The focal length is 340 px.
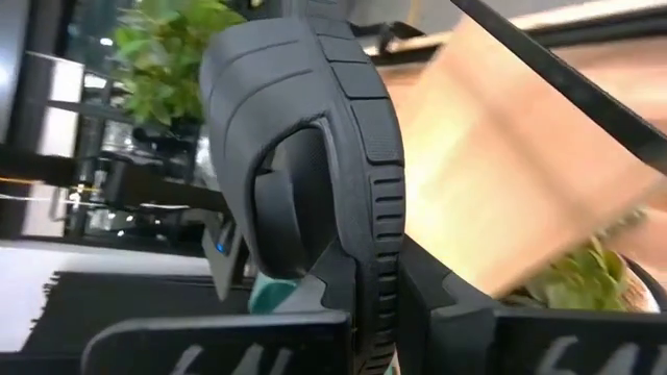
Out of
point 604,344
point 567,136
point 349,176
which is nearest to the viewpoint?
point 604,344

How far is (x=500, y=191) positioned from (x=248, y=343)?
0.721 ft

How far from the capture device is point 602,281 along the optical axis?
0.219 metres

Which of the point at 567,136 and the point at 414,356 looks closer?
the point at 414,356

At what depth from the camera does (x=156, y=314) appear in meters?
3.229

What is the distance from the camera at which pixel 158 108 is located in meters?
0.492

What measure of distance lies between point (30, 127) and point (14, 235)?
1.035 m

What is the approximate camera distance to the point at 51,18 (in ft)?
9.203

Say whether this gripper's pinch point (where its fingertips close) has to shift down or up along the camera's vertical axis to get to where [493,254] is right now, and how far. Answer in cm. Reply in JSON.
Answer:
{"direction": "down", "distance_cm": 2.4}

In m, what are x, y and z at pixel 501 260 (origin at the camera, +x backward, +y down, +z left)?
(-0.209, 0.045, -0.100)

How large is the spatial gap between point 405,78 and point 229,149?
54.6cm

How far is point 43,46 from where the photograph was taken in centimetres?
281.4

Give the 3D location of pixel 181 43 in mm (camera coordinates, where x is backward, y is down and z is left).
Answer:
(-458, -199, 217)

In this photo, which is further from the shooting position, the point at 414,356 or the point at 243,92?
the point at 243,92

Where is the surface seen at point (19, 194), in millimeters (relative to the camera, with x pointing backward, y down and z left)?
(-3008, 49, 2893)

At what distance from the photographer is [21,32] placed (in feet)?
8.939

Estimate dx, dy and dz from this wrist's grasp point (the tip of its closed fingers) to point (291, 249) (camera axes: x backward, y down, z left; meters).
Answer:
(-0.040, 0.008, 0.032)

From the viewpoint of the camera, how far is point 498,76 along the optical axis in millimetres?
245

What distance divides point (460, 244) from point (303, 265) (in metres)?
0.137

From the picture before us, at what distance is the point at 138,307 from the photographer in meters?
3.205

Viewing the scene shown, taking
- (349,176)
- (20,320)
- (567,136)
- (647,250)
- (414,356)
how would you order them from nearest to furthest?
(414,356), (349,176), (567,136), (647,250), (20,320)

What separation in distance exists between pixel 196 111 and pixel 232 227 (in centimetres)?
72.0

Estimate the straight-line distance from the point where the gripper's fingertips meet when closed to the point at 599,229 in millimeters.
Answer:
138

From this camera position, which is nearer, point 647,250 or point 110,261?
point 647,250

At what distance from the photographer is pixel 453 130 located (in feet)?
0.886

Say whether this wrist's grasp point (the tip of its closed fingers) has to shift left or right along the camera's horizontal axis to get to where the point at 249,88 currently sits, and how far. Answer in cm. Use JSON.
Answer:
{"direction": "left", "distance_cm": 3.8}

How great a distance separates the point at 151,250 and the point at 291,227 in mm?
4203
